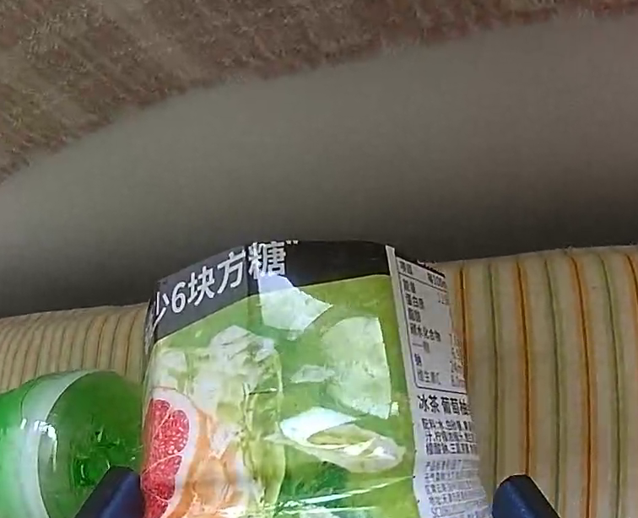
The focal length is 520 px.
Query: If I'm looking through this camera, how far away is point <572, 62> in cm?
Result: 11.5
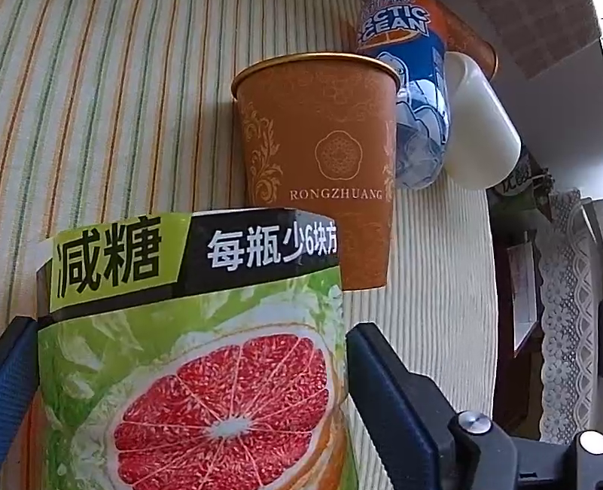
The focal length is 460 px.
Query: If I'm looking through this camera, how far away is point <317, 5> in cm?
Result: 27.7
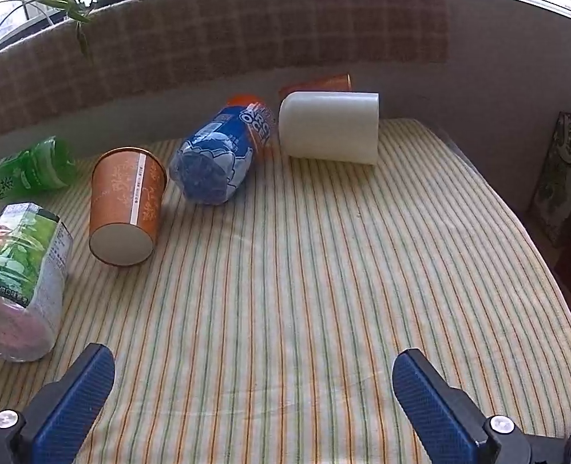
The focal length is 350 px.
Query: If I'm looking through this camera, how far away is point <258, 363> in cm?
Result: 20.1
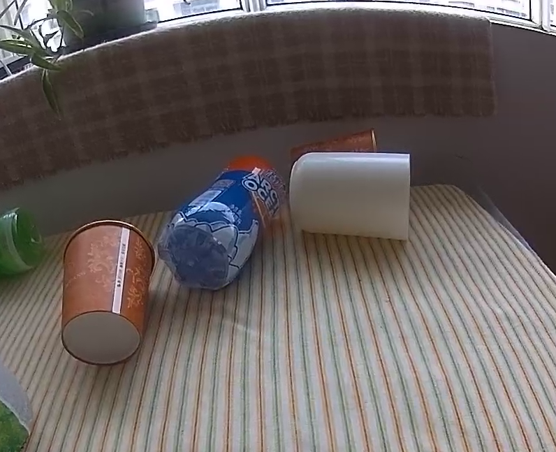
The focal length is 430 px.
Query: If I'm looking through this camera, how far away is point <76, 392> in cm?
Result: 24.1
